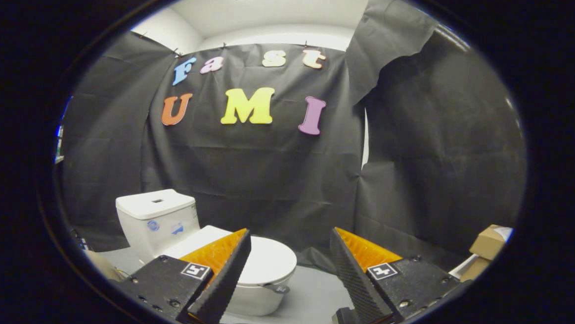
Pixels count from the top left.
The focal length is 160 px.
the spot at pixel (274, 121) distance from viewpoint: 1.131 m
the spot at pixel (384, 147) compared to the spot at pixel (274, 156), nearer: the spot at pixel (384, 147)
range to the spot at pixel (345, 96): 1.071 m
